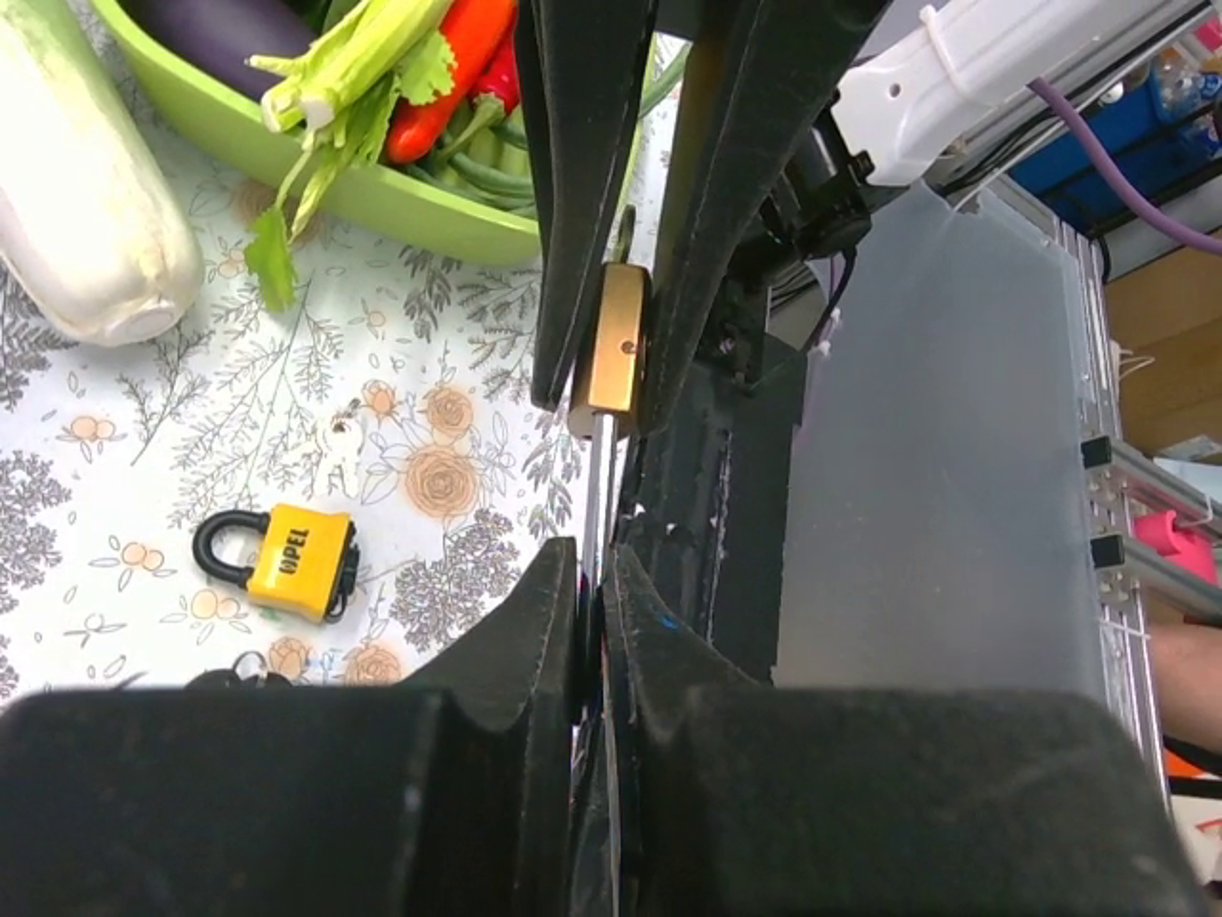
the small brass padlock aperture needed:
4 cm
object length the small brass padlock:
7 cm
